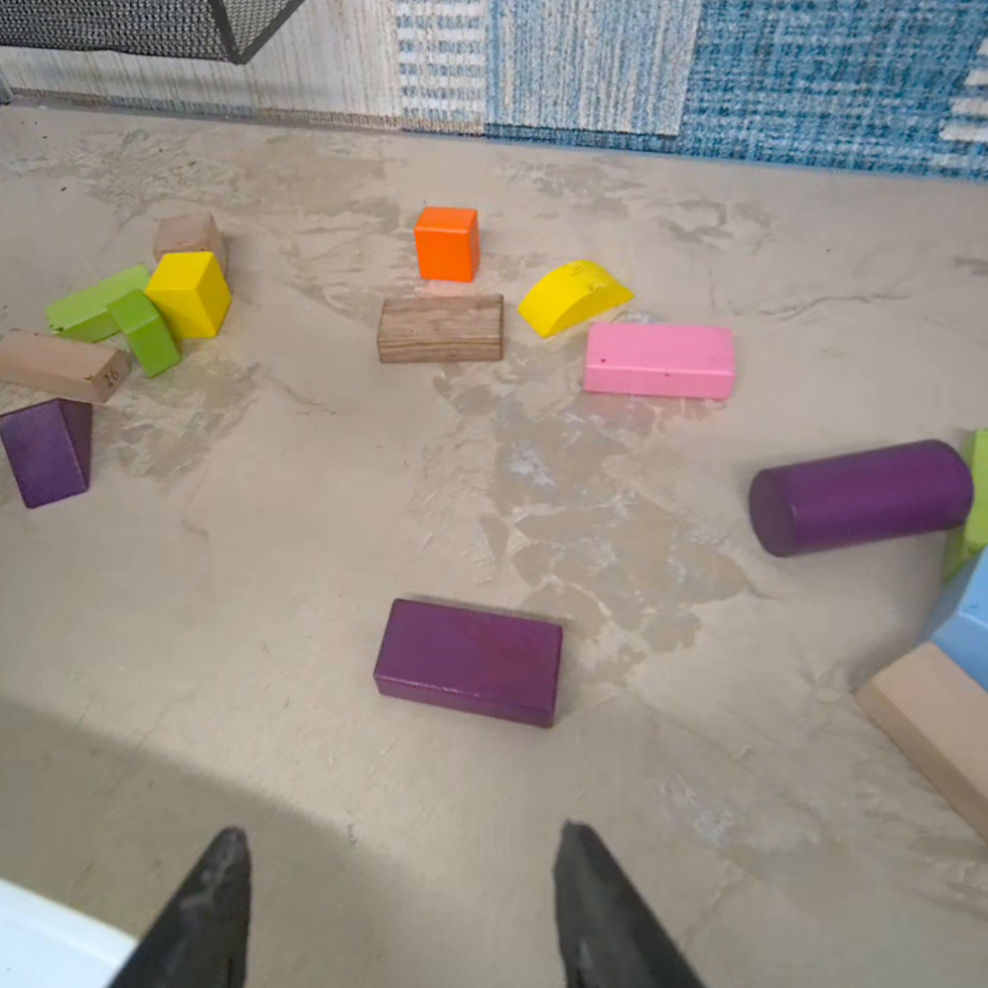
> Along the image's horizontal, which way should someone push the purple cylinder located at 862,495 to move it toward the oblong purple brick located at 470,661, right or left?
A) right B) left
B) left
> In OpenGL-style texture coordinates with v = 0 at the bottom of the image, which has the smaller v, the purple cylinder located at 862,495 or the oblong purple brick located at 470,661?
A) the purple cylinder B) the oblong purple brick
B) the oblong purple brick
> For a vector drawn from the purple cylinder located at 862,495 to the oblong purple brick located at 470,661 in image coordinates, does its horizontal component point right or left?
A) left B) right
A) left
